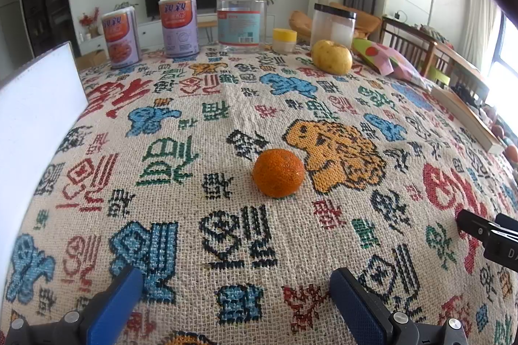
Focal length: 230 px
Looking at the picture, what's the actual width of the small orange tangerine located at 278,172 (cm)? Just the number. 3.1
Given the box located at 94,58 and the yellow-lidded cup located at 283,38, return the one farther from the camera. box
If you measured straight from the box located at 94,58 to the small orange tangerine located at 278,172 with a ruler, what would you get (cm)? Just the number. 279.5
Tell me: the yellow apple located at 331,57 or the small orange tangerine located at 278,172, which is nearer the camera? small orange tangerine
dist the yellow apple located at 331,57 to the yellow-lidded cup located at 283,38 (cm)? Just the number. 11.6
